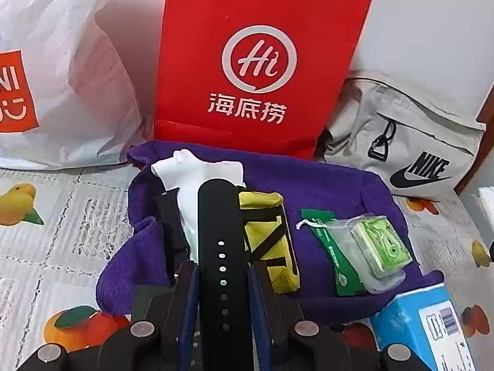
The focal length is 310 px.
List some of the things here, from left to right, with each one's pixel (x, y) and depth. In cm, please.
white cloth: [184, 171], 28.7 cm
yellow black pouch: [267, 238], 29.3 cm
purple towel: [348, 192], 41.0 cm
beige Nike bag: [421, 143], 39.5 cm

